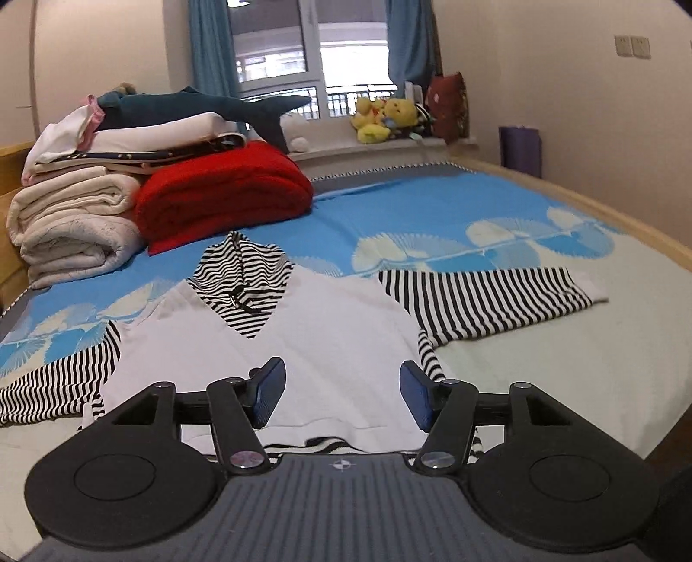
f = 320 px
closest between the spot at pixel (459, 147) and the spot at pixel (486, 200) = spot at pixel (486, 200)
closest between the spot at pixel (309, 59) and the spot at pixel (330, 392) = spot at pixel (330, 392)
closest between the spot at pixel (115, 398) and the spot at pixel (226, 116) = spot at pixel (115, 398)
